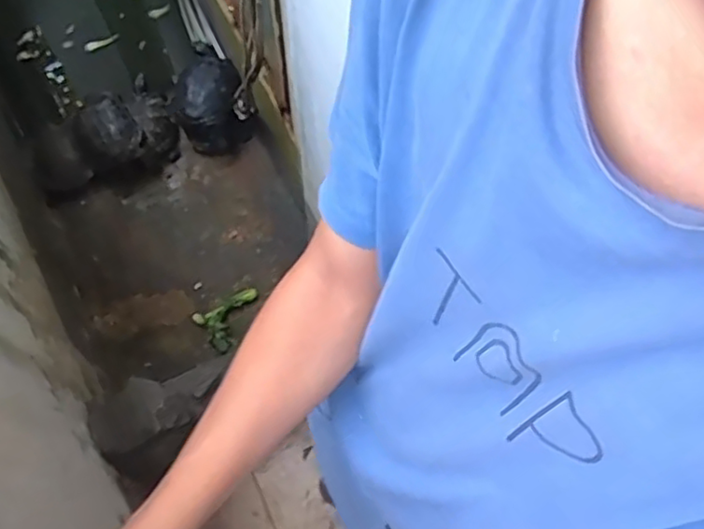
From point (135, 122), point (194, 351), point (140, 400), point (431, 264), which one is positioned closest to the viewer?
point (431, 264)

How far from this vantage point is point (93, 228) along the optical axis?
1717 millimetres

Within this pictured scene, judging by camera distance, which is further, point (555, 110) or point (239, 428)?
point (239, 428)

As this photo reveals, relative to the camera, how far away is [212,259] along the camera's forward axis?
67.96 inches

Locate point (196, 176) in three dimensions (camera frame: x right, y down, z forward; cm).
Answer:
(-42.7, -24.2, 181.4)

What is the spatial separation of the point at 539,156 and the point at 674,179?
45 mm

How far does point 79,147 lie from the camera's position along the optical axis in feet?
5.549

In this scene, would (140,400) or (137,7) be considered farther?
(137,7)

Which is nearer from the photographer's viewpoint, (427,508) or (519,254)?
(519,254)

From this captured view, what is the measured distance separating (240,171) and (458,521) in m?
1.532

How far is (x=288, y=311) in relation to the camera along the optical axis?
0.428 meters

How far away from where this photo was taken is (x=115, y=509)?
106.6cm

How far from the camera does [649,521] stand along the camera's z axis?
24.0cm

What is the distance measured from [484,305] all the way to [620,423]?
0.071m

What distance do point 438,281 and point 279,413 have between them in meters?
0.184

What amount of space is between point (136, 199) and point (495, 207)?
1.672m

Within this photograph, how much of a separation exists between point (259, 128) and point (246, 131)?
0.038 meters

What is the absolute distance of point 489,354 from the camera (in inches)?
11.61

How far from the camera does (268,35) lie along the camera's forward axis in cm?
117.3

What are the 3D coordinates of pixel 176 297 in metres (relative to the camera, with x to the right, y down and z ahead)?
(-0.442, 0.084, 1.669)

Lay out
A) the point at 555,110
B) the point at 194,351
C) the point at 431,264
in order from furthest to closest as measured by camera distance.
the point at 194,351
the point at 431,264
the point at 555,110

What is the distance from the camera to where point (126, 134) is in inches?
68.40

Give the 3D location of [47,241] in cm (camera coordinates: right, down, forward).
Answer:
(-75.8, -5.7, 164.2)
